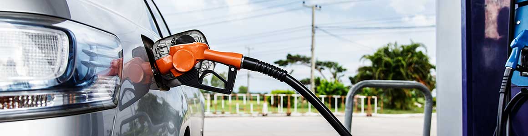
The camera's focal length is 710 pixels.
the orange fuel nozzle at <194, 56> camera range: 1.97 m
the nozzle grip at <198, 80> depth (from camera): 1.98 m
